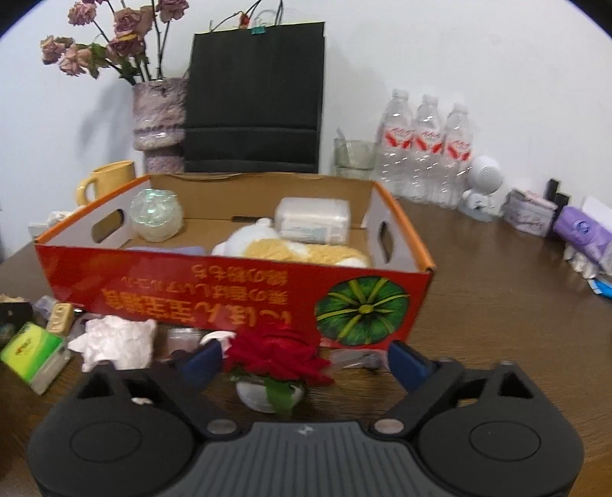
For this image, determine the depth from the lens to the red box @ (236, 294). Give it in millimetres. 174
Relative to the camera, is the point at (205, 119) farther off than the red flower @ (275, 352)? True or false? true
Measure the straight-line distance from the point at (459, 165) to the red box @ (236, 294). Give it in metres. 0.511
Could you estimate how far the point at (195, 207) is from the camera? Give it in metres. 0.378
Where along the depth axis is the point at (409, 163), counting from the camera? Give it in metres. 0.496
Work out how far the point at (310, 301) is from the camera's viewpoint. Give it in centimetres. 17.4
